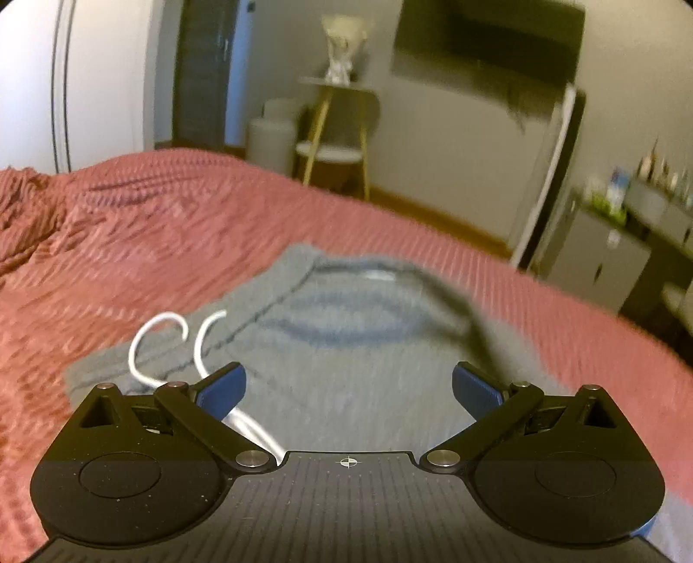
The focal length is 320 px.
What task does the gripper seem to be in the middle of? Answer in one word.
Folding
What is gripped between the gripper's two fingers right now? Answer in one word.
Nothing
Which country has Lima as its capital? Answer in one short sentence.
Lima is the capital of Peru.
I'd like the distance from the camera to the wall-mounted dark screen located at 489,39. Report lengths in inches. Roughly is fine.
46
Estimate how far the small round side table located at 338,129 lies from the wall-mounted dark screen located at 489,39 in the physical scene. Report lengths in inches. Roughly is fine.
42
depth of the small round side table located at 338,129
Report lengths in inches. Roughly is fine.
71
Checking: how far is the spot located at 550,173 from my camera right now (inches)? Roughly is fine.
45
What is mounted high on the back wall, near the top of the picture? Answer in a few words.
A dark flat screen
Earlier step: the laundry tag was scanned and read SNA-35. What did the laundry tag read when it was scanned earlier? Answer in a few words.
SNA-35
